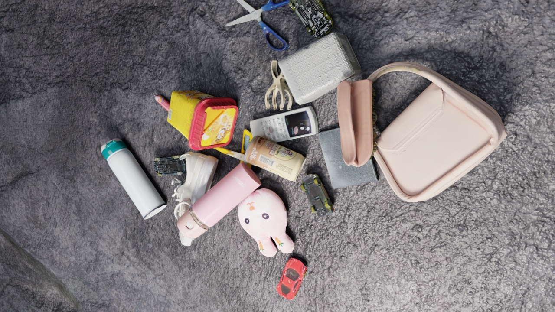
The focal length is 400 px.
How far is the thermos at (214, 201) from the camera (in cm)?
86.5
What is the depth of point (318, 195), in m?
0.80
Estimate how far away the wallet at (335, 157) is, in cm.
77.2
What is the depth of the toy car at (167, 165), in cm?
98.3
